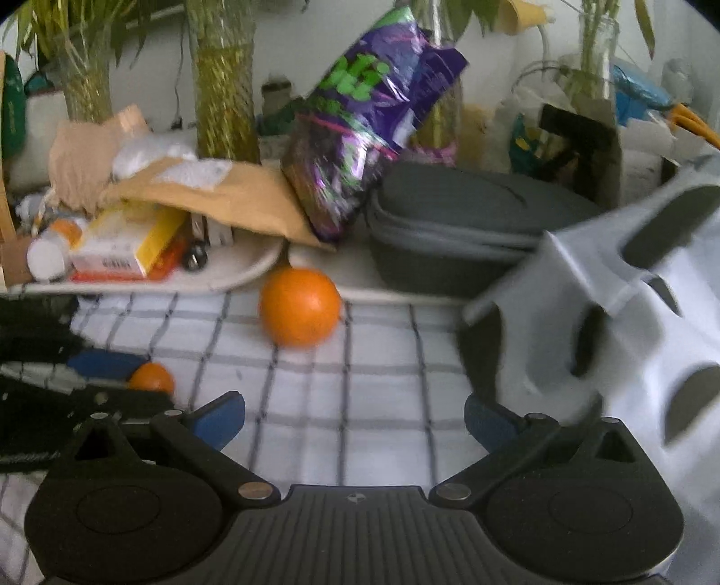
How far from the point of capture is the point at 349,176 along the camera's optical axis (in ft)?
0.828

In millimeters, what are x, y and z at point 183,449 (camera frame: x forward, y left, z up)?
(64, 39, -31)

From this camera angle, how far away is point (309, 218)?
0.271 meters

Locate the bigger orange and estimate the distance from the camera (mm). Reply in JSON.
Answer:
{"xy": [299, 306], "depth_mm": 190}

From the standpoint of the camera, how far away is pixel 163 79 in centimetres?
65.4

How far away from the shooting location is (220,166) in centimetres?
27.3

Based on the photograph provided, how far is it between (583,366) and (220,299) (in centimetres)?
24.6

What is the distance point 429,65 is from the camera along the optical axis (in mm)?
221

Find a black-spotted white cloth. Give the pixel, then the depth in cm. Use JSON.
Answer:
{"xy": [630, 315], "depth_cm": 12.1}

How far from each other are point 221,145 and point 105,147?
16.0 centimetres

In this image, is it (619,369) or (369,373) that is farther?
(369,373)

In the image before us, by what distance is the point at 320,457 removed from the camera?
16.1cm

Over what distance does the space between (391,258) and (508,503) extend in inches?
7.14

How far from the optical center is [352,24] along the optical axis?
594mm

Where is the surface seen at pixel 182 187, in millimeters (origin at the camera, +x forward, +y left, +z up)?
(225, 134, 98)

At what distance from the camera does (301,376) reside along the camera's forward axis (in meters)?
0.199

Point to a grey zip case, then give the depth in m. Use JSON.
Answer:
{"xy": [459, 225], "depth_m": 0.194}

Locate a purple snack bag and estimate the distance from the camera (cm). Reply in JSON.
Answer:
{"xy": [374, 135], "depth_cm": 24.3}

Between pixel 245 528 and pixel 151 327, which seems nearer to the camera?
pixel 245 528

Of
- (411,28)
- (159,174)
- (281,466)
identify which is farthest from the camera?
(159,174)

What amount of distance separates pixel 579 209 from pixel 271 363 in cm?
25.6
